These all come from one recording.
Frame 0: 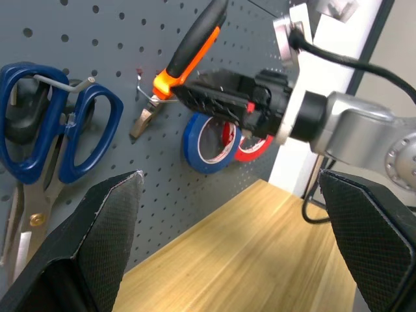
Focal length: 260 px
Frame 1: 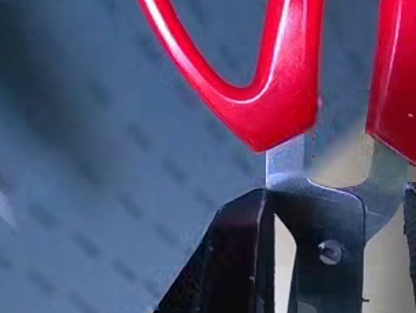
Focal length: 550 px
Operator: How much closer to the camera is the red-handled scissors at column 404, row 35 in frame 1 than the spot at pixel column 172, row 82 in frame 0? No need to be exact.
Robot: 6 in
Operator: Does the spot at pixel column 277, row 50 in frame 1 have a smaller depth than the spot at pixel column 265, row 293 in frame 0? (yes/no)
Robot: yes
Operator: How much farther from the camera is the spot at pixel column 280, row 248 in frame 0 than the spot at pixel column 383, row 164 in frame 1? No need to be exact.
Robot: 15 in
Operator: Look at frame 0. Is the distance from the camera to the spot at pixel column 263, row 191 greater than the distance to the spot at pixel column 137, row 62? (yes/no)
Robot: yes
